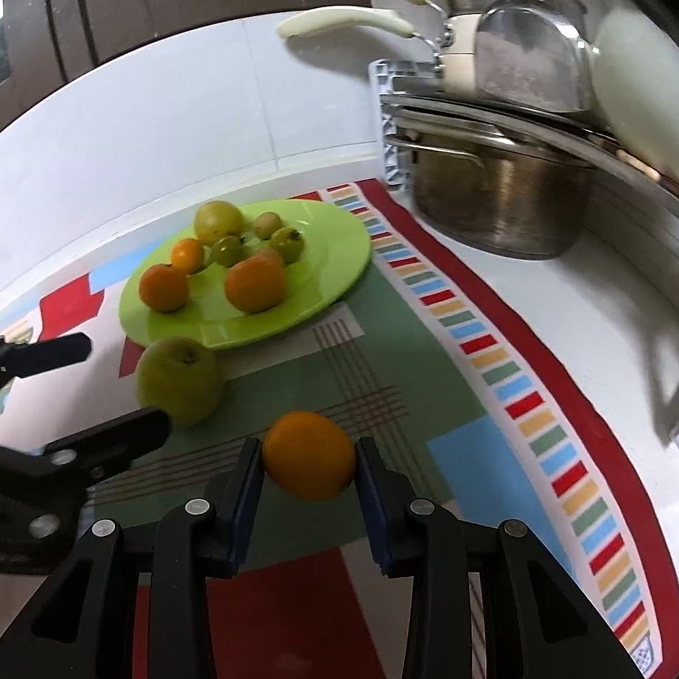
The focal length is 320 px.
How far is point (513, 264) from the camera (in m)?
0.229
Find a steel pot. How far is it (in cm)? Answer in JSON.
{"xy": [505, 194], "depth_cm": 19.4}
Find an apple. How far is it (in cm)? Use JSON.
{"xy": [177, 373], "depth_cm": 14.8}
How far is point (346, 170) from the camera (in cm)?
33.1
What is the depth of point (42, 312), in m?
0.298
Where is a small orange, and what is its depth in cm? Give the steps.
Pixel: (308, 456)
Endpoints: (270, 429), (349, 482)
Span in the image = sqrt((349 - 270)^2 + (482 - 429)^2) = 95 px
Real span: about 3.4 cm
Distance from the camera = focal length * real span / span in the image = 320 * 3.4 / 95 = 11.5 cm
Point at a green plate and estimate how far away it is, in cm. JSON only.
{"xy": [337, 253], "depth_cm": 24.2}
